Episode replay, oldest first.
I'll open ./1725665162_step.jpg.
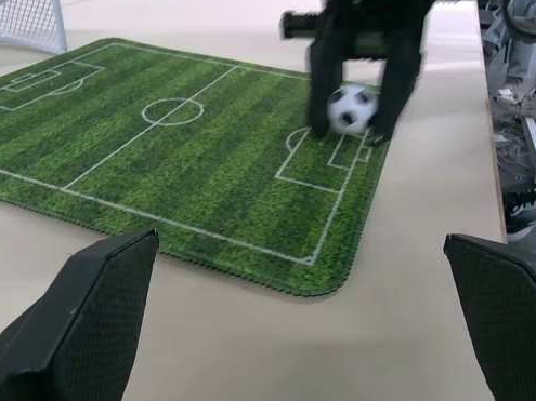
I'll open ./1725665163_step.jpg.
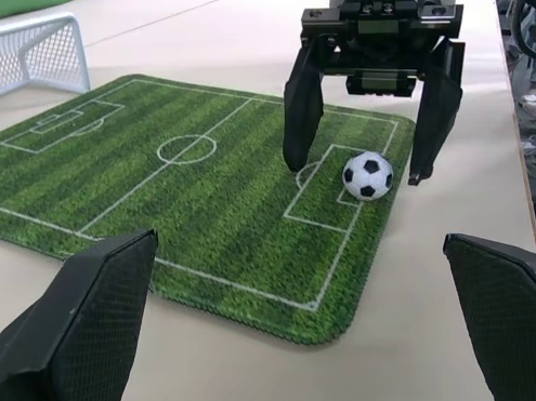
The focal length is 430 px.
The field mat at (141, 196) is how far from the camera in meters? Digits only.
0.204

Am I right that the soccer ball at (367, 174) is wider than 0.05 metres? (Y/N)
N

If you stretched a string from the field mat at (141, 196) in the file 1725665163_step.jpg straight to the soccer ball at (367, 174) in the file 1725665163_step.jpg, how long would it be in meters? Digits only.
0.106

